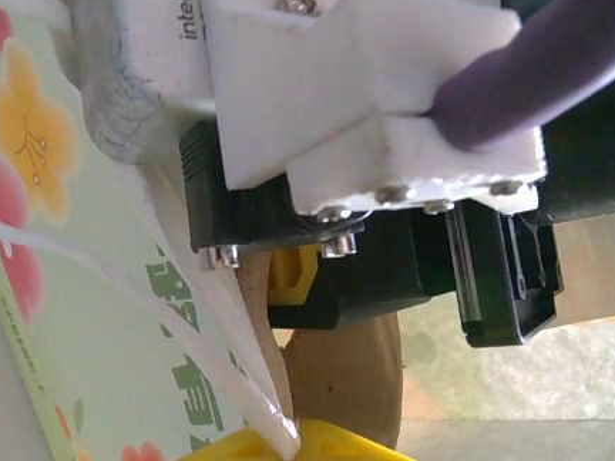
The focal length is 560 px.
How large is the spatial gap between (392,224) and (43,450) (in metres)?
0.254

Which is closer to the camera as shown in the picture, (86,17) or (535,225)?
(86,17)

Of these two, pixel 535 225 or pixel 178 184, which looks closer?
pixel 178 184

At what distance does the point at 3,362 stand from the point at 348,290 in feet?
0.762

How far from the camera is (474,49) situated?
56 mm

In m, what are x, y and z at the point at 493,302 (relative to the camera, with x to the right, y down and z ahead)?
(0.036, 0.014, 0.109)

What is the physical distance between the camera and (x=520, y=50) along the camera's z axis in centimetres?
4.7

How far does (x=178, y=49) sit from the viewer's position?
0.061 m

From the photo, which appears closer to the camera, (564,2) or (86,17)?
(564,2)

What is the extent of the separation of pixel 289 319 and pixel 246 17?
96 mm

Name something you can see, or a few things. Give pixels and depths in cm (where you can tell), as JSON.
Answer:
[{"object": "carrier", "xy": [348, 373]}, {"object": "white paper", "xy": [272, 424], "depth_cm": 8.1}]

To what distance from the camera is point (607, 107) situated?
0.104 meters

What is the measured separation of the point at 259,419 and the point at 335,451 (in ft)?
0.039

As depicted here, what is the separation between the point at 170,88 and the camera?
61 mm

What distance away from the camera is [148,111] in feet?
0.213

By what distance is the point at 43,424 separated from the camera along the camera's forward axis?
0.901 ft

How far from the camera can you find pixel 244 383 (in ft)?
0.271

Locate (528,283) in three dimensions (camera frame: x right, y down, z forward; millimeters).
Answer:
(51, 12, 130)
